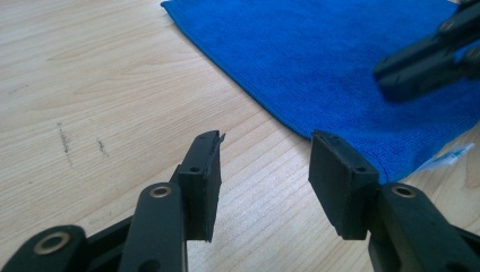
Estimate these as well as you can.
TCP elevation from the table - 5 centimeters
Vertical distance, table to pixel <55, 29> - 0 centimeters
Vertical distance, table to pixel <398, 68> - 5 centimeters
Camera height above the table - 15 centimeters
